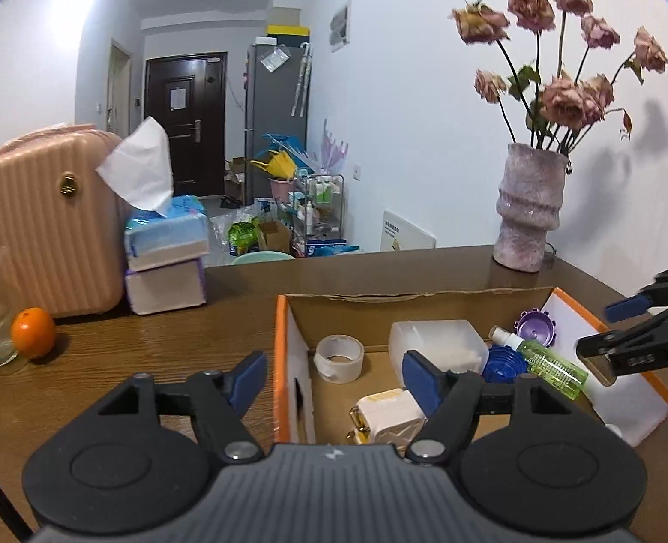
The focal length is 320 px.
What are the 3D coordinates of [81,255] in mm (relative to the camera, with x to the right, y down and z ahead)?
(-297, -21, 290)

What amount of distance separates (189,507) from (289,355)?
0.194 meters

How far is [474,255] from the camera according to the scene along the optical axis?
605mm

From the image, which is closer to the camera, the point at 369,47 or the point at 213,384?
the point at 213,384

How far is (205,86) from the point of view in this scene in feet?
11.916

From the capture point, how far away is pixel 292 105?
2613 millimetres

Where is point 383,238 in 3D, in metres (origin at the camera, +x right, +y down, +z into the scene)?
(0.243, -0.165, 1.566)

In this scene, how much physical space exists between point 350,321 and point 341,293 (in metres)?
0.133

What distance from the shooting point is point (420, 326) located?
29.6 centimetres

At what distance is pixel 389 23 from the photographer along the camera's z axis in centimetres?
122.1

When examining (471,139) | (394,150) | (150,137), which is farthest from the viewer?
(394,150)

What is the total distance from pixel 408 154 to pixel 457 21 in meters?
1.052

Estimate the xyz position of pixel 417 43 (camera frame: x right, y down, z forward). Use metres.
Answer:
(0.352, -0.965, 1.072)

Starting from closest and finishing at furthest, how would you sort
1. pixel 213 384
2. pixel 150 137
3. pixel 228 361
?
pixel 213 384 → pixel 228 361 → pixel 150 137

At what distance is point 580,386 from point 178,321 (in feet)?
1.504

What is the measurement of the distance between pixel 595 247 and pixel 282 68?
9.144ft

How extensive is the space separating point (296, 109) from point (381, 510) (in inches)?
119.01

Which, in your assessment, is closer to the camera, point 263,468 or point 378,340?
point 263,468

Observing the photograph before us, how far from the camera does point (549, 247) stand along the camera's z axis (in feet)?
2.135

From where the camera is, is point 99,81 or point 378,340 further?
point 99,81

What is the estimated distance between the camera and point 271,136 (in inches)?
97.69

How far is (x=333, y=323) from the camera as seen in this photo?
307 millimetres

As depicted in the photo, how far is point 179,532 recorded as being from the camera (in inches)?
1.29
